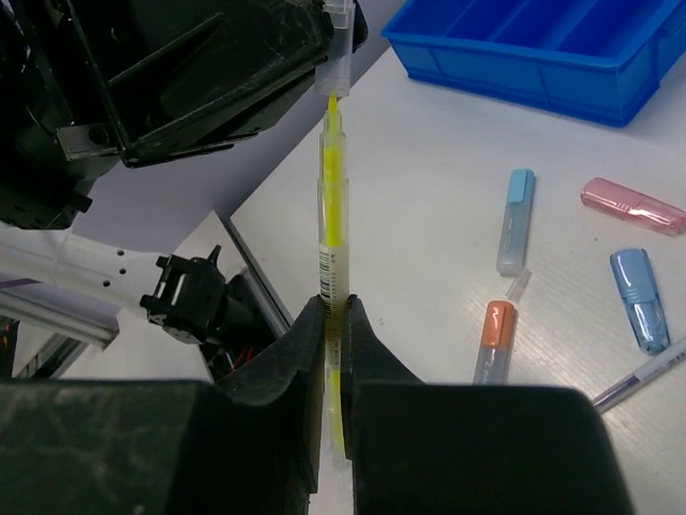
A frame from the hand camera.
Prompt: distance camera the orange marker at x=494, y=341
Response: 0.365m

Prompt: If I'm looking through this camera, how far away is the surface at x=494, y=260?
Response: 0.421m

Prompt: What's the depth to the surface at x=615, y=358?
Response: 0.322m

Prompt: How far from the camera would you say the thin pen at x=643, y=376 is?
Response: 0.305m

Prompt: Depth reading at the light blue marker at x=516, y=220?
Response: 0.417m

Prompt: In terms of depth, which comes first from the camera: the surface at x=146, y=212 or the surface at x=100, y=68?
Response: the surface at x=100, y=68

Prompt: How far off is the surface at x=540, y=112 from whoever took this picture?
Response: 0.477m

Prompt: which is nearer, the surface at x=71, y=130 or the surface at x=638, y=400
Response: the surface at x=71, y=130

